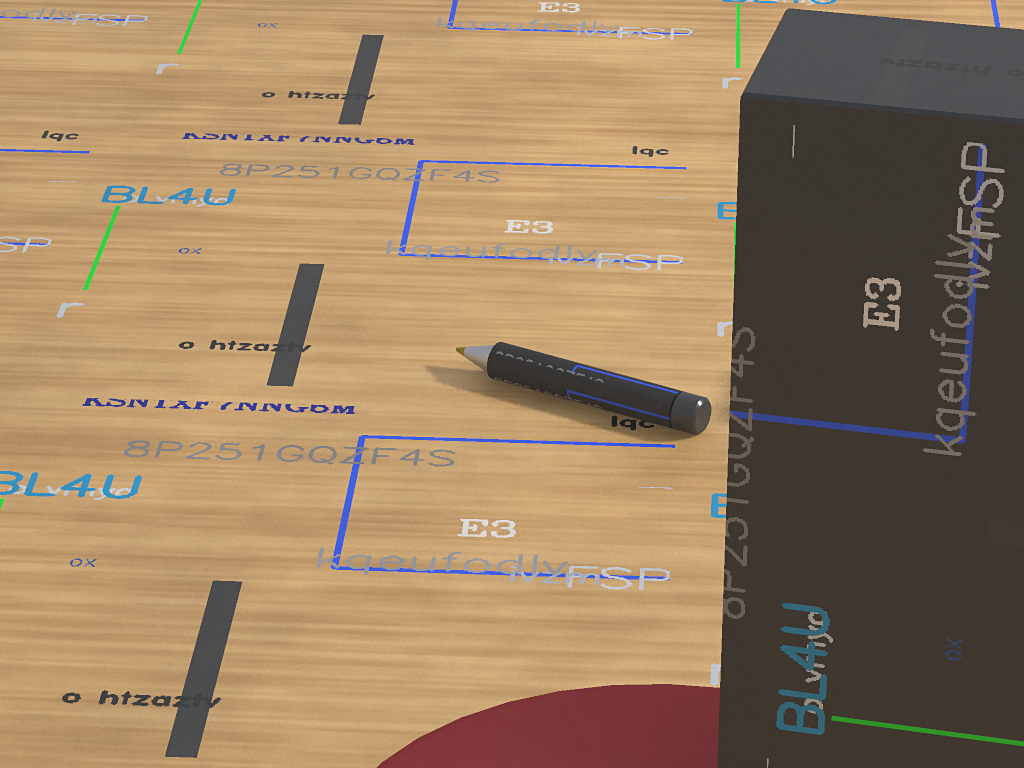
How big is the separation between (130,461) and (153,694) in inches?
6.20

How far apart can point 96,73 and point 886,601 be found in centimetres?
88.4

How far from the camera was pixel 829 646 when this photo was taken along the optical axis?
76.3cm

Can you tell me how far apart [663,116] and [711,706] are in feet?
1.700

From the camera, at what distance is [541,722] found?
1.055m

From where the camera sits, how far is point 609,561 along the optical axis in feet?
3.881

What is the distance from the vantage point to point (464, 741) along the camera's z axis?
1.044 meters

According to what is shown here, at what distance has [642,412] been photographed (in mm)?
1267

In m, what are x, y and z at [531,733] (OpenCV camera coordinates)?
(0.006, 0.104, 1.052)

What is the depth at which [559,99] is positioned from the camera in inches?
61.07

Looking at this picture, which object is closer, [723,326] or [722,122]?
[723,326]

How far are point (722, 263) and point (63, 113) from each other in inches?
12.51

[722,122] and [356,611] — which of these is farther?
[722,122]

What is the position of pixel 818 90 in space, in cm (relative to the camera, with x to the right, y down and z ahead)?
(6.2, -5.9, 71.3)

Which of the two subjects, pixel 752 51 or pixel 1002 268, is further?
pixel 752 51

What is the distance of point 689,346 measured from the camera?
1330mm

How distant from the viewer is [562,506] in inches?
47.92
